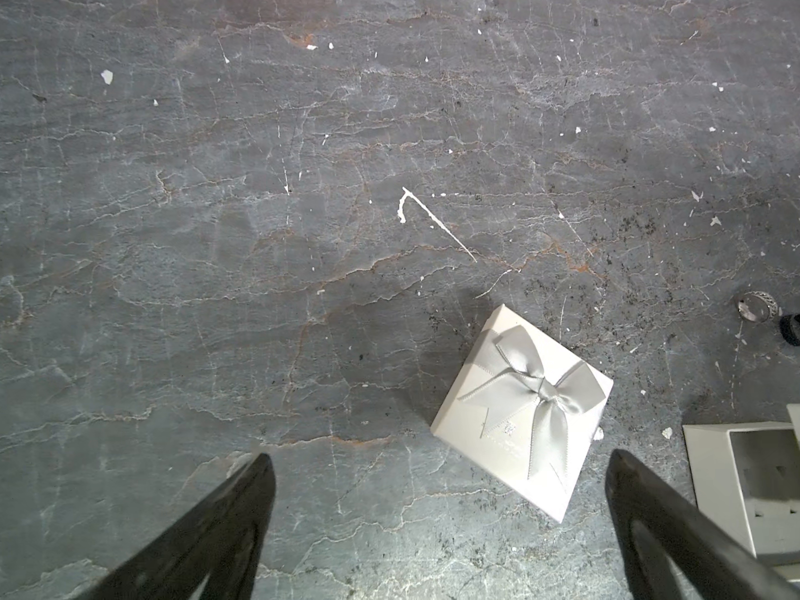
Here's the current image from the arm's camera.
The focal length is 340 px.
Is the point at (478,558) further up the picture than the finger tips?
No
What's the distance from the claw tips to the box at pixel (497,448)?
About 8cm
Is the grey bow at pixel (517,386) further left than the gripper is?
No
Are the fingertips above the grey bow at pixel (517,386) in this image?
No
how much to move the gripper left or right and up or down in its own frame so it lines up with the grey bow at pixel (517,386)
4cm right, 3cm down
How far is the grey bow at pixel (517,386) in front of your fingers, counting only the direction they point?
About 7cm
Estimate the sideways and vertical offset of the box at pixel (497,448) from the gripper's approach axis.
3cm right, 5cm down
